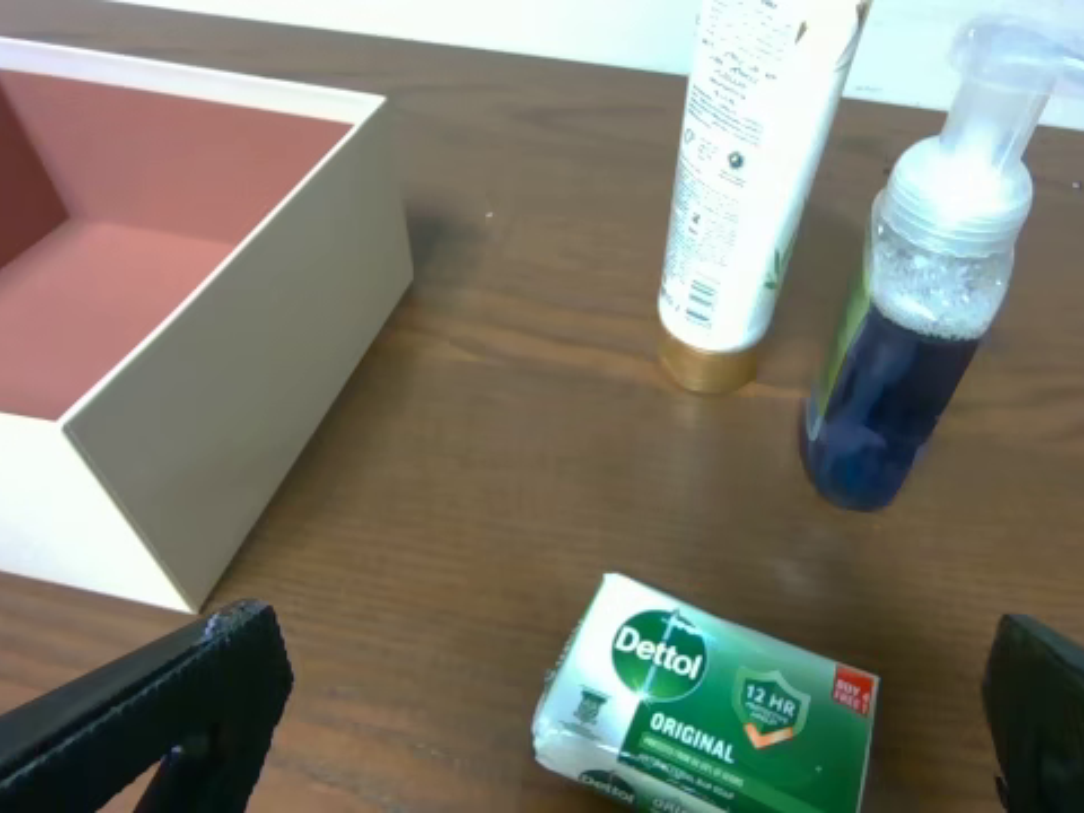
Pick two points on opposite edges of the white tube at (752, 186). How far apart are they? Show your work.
True size ≈ 4.7 cm
Edge pixels: (677, 165), (803, 201)
Size in pixels = √((803 − 677)² + (201 − 165)²) = 131 px
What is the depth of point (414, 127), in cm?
47.5
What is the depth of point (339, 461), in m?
0.283
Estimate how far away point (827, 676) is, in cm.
21.0
